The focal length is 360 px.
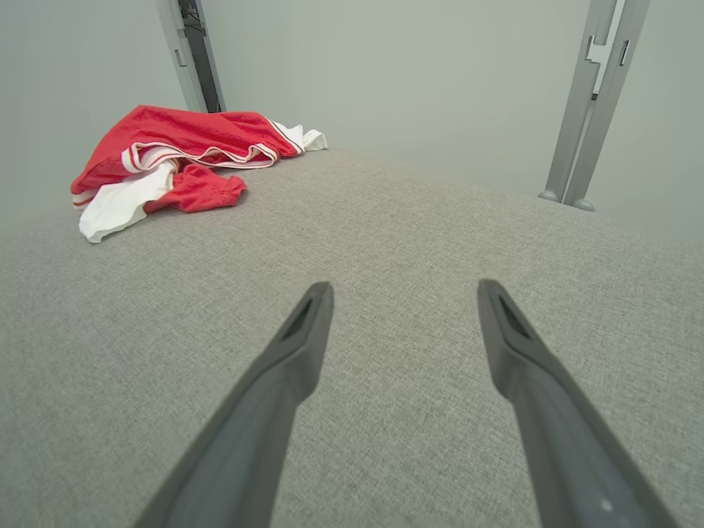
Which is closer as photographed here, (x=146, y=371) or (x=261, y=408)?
(x=261, y=408)

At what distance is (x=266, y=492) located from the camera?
6.6 cm

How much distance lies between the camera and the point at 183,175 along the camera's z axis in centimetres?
41.1

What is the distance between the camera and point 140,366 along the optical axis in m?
0.238

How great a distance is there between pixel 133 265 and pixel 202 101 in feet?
2.975

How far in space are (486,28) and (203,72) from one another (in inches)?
34.03

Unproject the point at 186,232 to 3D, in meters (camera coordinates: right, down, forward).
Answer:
(-0.154, -0.030, 0.355)

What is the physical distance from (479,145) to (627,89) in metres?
0.267

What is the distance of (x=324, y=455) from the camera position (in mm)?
176

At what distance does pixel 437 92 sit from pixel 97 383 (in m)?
0.726

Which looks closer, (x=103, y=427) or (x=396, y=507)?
(x=396, y=507)

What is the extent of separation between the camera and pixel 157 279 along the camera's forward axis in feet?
0.989

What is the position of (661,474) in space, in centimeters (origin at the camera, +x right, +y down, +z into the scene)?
(13.9, 9.5, 14.5)

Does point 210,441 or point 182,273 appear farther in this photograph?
point 182,273

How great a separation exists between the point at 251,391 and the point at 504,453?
0.143 m

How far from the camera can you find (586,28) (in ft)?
1.680

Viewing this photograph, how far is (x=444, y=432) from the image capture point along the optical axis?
17.4 centimetres

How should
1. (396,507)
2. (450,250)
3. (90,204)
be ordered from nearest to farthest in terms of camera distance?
(396,507) < (450,250) < (90,204)

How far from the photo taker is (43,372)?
0.820ft

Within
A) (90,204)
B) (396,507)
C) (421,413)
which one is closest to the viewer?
(396,507)

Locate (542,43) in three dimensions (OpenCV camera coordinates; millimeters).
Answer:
(312, -365, 561)

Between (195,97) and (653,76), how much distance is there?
101.9cm

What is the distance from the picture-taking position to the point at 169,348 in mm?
244
